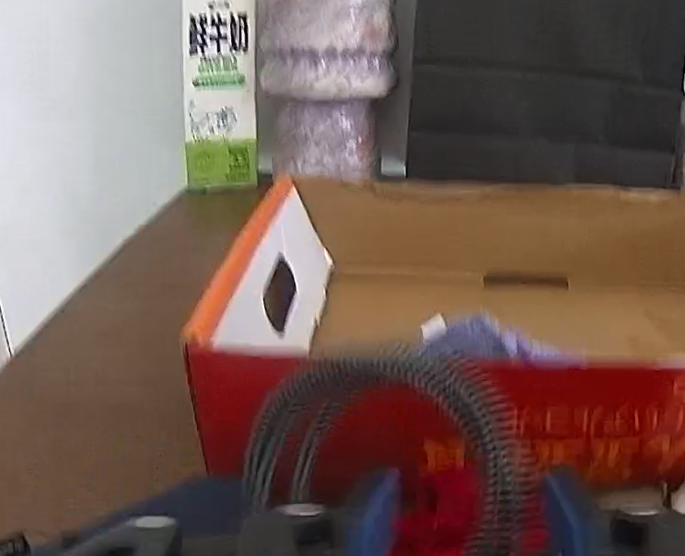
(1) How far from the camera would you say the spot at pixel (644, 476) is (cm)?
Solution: 25.5 centimeters
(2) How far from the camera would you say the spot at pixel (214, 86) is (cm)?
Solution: 65.2 centimeters
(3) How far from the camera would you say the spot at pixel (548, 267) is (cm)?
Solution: 46.2 centimeters
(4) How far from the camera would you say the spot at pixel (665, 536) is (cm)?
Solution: 8.6 centimeters
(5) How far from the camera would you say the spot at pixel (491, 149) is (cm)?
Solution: 62.3 centimeters
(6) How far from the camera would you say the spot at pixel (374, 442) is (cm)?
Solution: 25.5 centimeters
